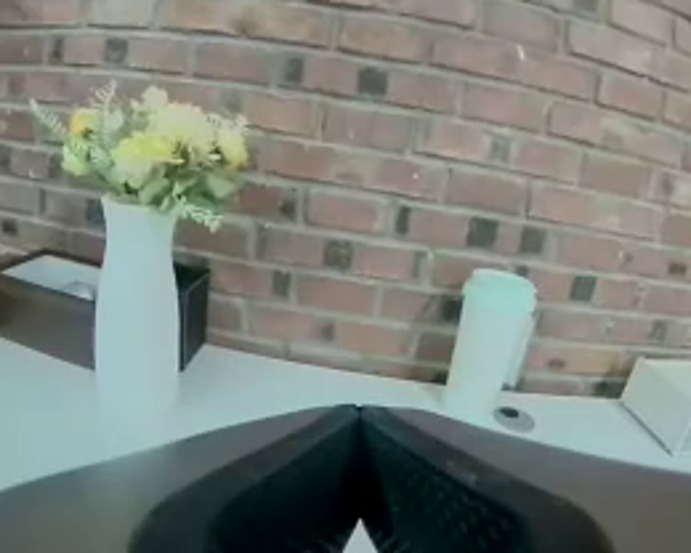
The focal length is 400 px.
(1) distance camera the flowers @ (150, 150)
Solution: Roughly 325 mm from the viewpoint.
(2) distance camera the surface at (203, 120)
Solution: Roughly 356 mm from the viewpoint.
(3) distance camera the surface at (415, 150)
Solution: Roughly 494 mm from the viewpoint.
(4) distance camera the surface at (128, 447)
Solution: Roughly 373 mm from the viewpoint.
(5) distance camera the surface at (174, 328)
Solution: Roughly 412 mm from the viewpoint.
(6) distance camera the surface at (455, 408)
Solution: Roughly 508 mm from the viewpoint.
